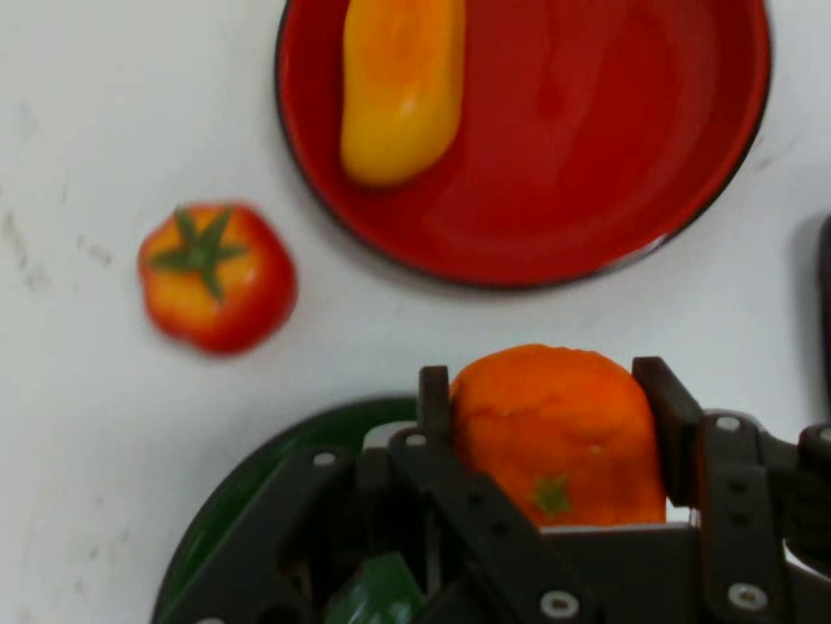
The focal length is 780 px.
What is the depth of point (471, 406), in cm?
17.2
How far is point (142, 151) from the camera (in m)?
0.448
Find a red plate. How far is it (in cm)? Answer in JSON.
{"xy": [584, 169], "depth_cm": 39.7}
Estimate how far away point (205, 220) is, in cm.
36.7
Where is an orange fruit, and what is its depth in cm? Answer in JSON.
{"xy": [560, 429], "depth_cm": 16.0}
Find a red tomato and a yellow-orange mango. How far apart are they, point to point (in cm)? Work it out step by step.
Red tomato: pixel (216, 276), depth ~ 35.8 cm
Yellow-orange mango: pixel (399, 79), depth ~ 37.5 cm
Offset in the image plane ~ 12.6 cm
Depth offset = 37.5 - 35.8 = 1.7 cm
Total distance = sqrt(offset in the image plane**2 + depth offset**2) = sqrt(12.6**2 + 1.7**2) = 12.7 cm
